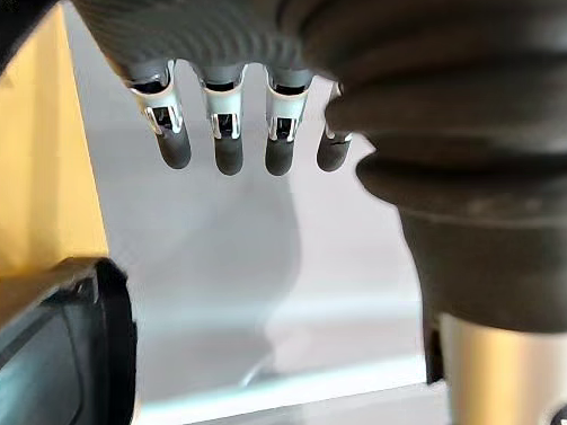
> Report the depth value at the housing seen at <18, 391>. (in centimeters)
around 15.5 cm
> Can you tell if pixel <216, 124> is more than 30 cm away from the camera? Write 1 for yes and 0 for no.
0
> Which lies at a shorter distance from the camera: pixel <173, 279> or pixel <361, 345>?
pixel <173, 279>
